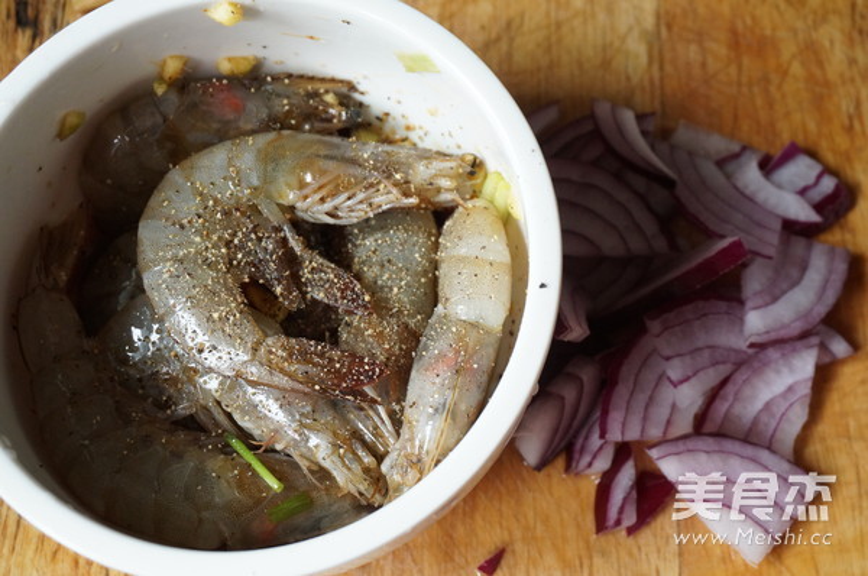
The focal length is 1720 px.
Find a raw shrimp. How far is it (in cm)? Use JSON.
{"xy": [154, 452], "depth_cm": 40.3}
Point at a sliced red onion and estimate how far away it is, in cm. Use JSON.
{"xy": [731, 475], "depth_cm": 48.5}
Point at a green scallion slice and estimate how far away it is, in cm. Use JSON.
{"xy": [253, 462], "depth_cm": 40.6}
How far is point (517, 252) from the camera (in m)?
0.415
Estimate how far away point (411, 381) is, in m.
0.404
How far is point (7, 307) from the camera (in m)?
0.412
